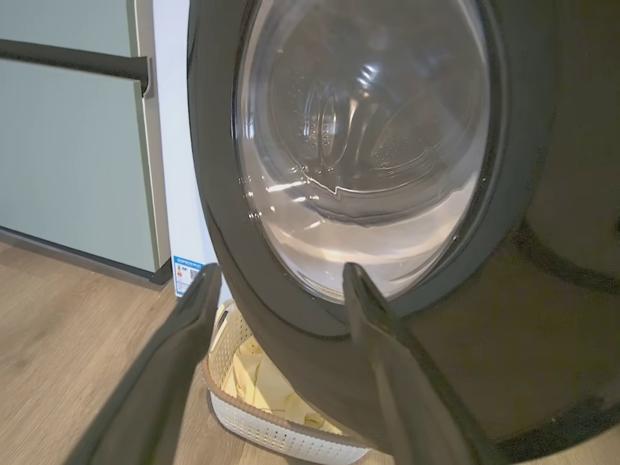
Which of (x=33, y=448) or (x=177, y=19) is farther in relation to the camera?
(x=33, y=448)

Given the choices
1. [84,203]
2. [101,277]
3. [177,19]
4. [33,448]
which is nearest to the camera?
[177,19]

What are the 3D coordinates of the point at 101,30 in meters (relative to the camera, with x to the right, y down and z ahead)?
(-0.285, -0.278, 0.393)

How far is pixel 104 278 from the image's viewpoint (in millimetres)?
727

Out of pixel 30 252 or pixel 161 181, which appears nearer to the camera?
pixel 161 181

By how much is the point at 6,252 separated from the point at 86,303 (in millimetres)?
316

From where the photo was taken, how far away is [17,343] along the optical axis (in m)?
0.558

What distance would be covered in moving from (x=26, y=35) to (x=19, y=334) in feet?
1.810

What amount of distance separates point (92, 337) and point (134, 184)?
333mm

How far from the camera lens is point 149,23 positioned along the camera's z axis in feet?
1.276

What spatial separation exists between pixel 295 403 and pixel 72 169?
0.555m

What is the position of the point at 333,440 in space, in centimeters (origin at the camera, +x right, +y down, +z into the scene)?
(3.0, 26.6, 40.9)

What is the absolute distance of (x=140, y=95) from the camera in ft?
1.447

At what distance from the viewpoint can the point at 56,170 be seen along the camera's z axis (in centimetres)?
54.1

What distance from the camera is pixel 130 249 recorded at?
0.623 m

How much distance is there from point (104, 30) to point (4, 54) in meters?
0.218

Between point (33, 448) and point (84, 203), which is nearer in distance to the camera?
point (33, 448)

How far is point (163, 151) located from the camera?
484 millimetres

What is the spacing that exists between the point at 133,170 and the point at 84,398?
40.2cm

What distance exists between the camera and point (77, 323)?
2.024 feet

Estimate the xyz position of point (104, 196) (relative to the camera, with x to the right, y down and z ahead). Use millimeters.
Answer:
(-382, -66, 554)

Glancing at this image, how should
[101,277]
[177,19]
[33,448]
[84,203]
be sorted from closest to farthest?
[177,19], [33,448], [84,203], [101,277]

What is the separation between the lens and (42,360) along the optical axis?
0.543m
